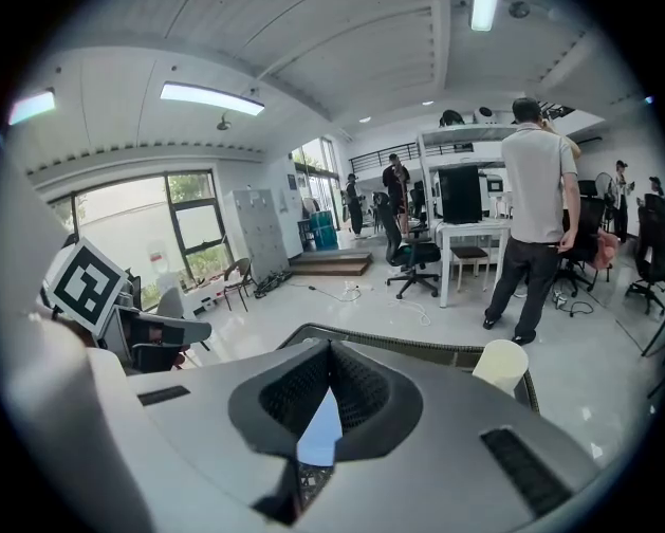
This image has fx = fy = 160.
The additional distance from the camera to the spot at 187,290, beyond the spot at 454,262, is 0.46 meters.
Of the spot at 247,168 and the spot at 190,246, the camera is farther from the spot at 247,168.
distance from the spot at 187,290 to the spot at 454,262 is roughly 4.02 meters
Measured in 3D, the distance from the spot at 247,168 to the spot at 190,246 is 1.99 meters.
